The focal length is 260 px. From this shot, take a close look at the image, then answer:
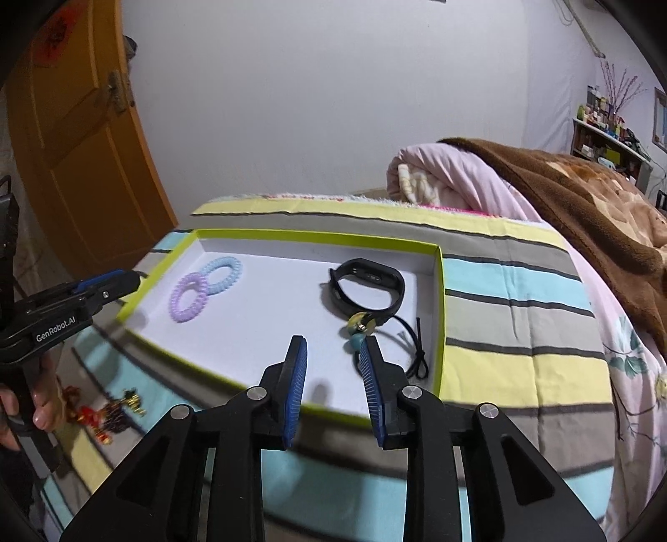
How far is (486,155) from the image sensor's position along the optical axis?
435mm

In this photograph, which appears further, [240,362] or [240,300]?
[240,300]

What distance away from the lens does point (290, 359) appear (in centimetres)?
9.9

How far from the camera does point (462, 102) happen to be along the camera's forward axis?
98.1 centimetres

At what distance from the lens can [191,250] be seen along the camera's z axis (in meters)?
0.28

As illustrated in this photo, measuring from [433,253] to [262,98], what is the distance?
1113 mm

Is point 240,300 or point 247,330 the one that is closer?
point 247,330

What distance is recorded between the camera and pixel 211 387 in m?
0.17

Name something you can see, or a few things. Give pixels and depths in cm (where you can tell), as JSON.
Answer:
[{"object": "tray", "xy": [316, 237], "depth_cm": 24.2}, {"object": "red-gold trinket", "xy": [104, 411]}]

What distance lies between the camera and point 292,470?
4.84 inches

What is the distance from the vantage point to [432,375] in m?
0.14

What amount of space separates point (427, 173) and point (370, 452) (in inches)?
21.81

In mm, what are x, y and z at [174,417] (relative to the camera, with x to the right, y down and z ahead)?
(-49, 43, 60)

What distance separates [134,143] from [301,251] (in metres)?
0.90

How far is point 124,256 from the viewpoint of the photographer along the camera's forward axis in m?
0.96

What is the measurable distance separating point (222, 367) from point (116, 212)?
111.9 centimetres

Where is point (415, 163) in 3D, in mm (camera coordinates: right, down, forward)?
(198, -276, 541)

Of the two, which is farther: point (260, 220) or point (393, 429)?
point (260, 220)
